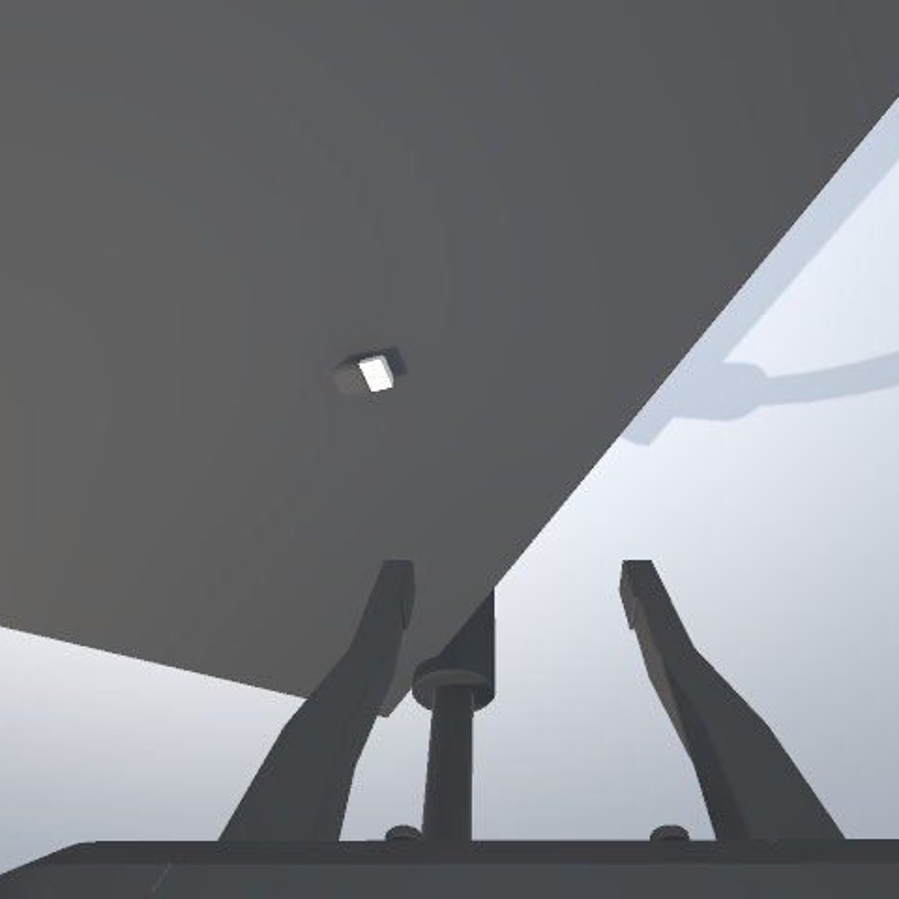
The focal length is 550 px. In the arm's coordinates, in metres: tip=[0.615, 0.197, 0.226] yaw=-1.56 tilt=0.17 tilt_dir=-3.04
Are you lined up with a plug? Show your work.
Plug: pixel (362, 375)
Where the gripper would land: (501, 272)
Offset right in the picture: about -0.091 m
Offset up in the picture: about -0.062 m
Picture right, in the arm's axes = (cos(yaw), sin(yaw)) = (cos(-1.56), sin(-1.56)) = (0.011, -1.000)
Picture up, in the arm's axes = (-sin(yaw), cos(yaw)) = (1.000, 0.011)
Move = offset right * picture right + offset up * picture up = -0.091 * (0.011, -1.000) + (-0.062) * (1.000, 0.011) = (-0.063, 0.090) m
Target = tip + move = (0.615, 0.197) + (-0.063, 0.090) = (0.552, 0.287) m
Length of the move = sqrt((-0.063)^2 + 0.090^2) = 0.110 m
Lined up (within 0.02 m)? 0.110 >= 0.02, so no
